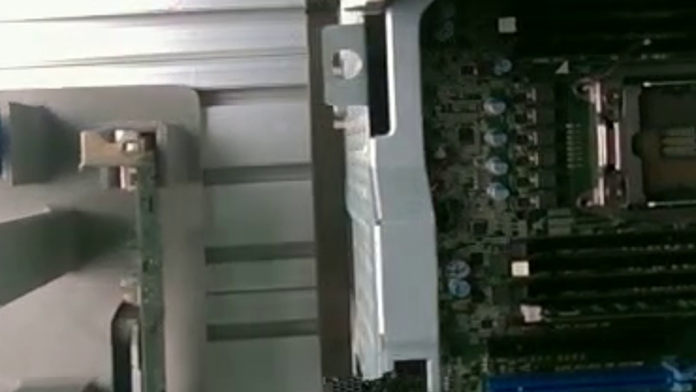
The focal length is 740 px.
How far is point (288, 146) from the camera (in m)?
0.378
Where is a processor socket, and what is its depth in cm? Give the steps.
Pixel: (678, 127)
Edges: (674, 65), (677, 206)
Apparent size = √((677 − 674)² + (206 − 65)²) = 141 px
True size ≈ 6.9 cm
Distance from the camera = focal length × true size ÷ apparent size = 740 × 6.9 ÷ 141 = 36.2 cm
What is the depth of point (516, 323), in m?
0.364
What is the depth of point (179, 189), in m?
0.373
